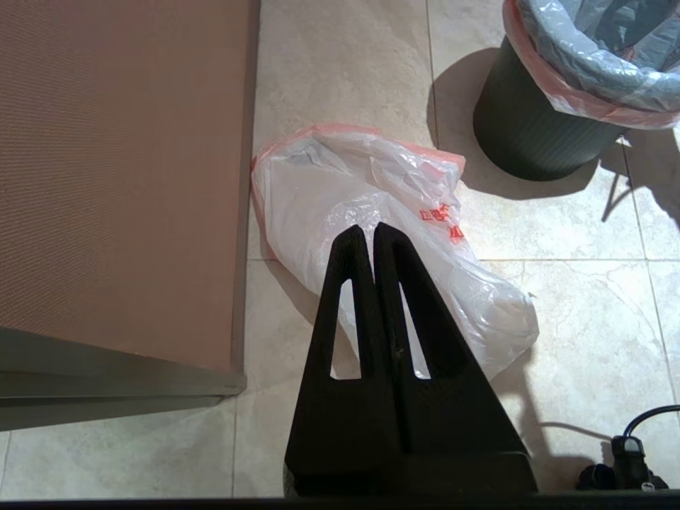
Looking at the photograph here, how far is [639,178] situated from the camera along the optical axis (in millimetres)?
766

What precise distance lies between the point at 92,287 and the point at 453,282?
37.9 cm

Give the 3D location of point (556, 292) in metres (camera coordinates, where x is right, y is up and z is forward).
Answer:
(0.321, -0.057, 0.696)

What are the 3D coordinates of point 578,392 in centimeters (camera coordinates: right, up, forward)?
(33.2, -19.3, 65.1)

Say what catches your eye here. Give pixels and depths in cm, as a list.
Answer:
- bin [526,134]: 64.3 cm

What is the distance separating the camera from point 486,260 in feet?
2.325

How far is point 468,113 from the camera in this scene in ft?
2.596

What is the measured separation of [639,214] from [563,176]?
0.135 metres

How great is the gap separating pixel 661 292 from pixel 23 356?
0.801 meters

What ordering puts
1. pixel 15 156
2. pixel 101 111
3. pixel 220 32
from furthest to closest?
pixel 220 32 > pixel 101 111 > pixel 15 156

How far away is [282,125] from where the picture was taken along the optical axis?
76.4cm

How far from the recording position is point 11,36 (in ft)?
0.699

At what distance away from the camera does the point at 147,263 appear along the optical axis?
0.348 m

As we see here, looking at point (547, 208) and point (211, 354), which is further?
point (547, 208)

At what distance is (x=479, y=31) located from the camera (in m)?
0.848

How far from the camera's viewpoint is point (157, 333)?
1.189ft

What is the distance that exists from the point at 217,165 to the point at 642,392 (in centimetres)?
65.2

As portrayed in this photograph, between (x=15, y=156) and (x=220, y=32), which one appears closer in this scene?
(x=15, y=156)
